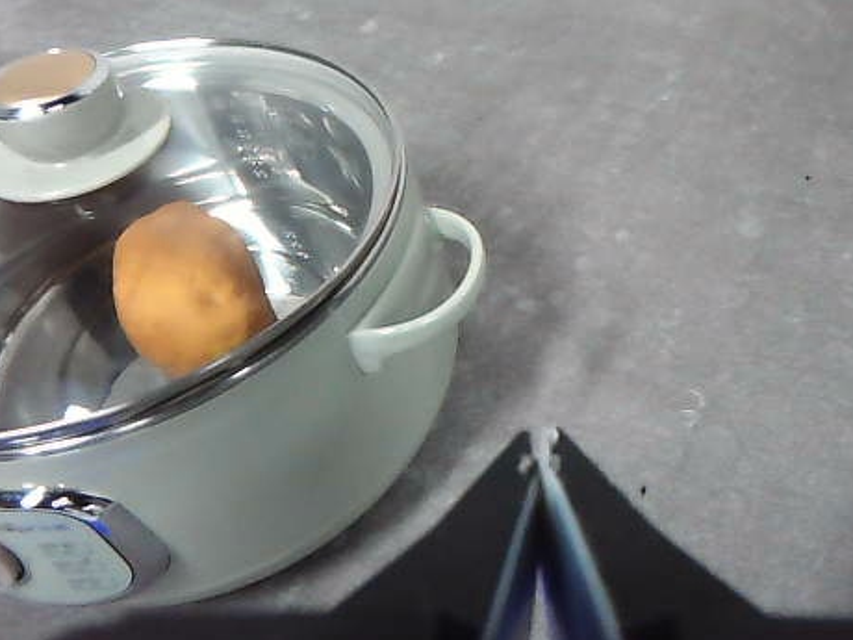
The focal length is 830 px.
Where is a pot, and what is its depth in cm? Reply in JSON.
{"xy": [101, 479], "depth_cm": 27.4}
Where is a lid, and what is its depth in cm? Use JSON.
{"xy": [75, 143], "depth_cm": 29.5}
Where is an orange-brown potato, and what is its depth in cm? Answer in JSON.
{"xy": [190, 301], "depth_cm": 35.1}
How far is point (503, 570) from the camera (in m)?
0.088
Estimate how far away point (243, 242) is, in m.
0.385
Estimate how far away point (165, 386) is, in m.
0.273
